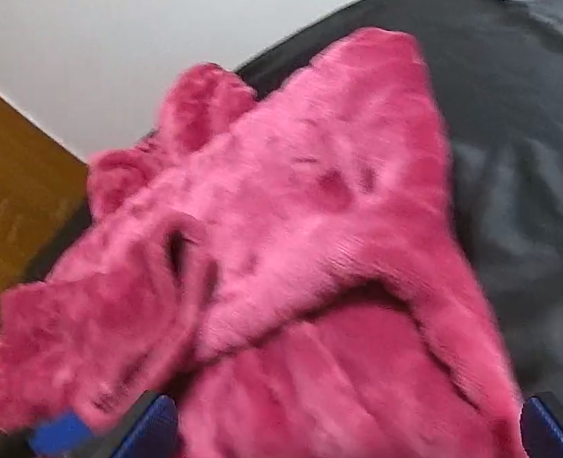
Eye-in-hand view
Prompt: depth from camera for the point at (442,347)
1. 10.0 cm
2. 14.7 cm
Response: 2. 14.7 cm

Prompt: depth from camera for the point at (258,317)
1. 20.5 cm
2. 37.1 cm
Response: 1. 20.5 cm

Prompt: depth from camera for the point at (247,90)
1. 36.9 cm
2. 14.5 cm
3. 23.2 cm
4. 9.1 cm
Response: 1. 36.9 cm

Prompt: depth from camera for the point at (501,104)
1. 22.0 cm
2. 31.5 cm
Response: 1. 22.0 cm

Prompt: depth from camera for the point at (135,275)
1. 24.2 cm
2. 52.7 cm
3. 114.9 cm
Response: 1. 24.2 cm

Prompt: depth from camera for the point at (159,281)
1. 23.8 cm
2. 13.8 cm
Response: 1. 23.8 cm

